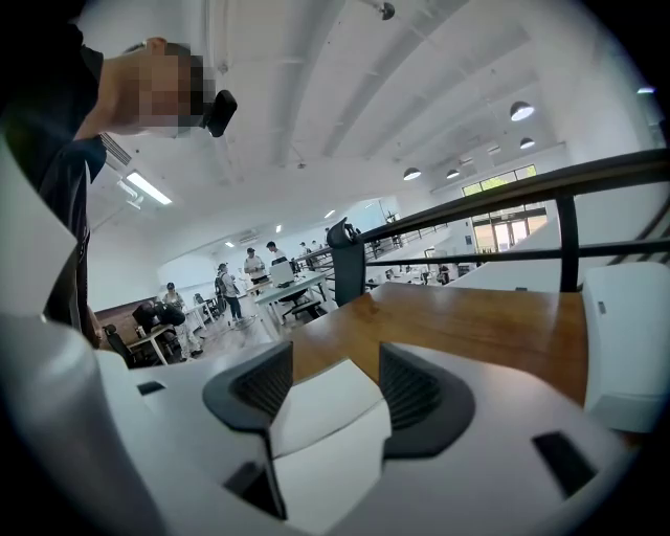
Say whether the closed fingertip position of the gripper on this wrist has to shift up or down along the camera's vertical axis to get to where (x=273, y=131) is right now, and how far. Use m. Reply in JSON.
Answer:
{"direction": "up", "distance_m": 2.727}

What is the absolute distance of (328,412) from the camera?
21.1 cm

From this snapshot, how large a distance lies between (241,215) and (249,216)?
20.7 cm

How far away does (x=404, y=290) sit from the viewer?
624 millimetres

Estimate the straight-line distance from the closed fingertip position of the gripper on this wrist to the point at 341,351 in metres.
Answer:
0.335

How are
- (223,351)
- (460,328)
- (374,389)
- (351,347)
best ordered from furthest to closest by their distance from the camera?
(223,351) > (351,347) > (460,328) > (374,389)

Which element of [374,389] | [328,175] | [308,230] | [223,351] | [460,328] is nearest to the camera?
[374,389]

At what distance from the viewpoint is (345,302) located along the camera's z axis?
1.019 meters

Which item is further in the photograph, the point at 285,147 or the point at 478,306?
the point at 285,147

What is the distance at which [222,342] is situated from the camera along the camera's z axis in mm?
2417

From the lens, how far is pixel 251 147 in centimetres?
255.2

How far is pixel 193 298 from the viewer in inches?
151.41

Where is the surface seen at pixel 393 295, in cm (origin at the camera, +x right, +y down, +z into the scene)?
(24.3, 11.8, 62.0)

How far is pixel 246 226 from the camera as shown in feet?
11.587

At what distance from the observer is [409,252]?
545.2cm

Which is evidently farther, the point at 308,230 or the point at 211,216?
the point at 308,230

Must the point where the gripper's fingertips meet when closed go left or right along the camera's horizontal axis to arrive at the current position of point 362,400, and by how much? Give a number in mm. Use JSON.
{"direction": "right", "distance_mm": 55}

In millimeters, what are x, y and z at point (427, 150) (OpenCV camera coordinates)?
(3179, -3980, 4171)

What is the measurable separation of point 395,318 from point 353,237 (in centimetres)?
55.6

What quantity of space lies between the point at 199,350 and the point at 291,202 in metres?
3.964

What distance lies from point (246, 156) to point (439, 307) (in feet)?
13.303

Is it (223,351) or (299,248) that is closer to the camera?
(223,351)

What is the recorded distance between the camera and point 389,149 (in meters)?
4.048

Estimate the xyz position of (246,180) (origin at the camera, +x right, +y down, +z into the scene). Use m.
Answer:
(-2.189, -2.170, 3.366)

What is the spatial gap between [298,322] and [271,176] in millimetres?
3619

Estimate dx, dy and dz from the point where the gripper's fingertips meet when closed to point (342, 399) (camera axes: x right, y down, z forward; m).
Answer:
(0.023, 0.181, 0.125)

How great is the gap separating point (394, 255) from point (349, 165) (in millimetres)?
3276
